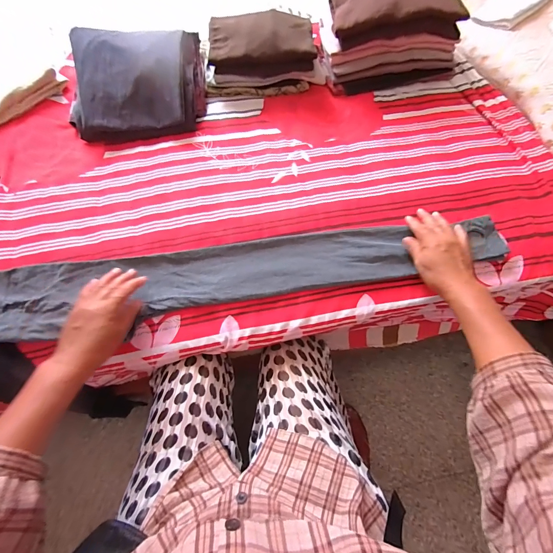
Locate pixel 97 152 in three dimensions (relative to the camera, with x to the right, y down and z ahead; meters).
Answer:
(-0.380, -0.264, 0.652)

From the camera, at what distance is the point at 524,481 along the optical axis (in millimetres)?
281

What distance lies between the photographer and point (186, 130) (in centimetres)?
66.7

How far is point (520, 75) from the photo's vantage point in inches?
26.30

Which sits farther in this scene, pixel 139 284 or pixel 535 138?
pixel 535 138

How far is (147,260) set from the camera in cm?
54.4

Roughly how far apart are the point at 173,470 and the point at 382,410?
633 mm

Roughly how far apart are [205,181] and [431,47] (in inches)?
23.50

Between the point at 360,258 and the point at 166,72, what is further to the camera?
the point at 166,72

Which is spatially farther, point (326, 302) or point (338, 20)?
point (338, 20)

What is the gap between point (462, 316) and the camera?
42.4 centimetres

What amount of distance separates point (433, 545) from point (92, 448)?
2.945 feet

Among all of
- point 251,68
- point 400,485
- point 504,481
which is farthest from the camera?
point 400,485

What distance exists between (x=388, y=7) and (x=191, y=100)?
17.46 inches

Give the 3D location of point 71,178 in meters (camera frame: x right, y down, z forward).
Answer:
(-0.413, -0.198, 0.617)

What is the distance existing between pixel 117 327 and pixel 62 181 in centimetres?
37.8

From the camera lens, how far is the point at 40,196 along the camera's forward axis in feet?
1.943

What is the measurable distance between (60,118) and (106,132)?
0.495 ft

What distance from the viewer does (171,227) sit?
569 mm

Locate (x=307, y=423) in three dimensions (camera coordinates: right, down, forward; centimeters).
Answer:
(4.7, 22.2, 46.3)

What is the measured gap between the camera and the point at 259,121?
0.689 metres

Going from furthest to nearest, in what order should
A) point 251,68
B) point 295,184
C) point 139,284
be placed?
1. point 251,68
2. point 295,184
3. point 139,284

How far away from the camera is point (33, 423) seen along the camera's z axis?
0.351 metres
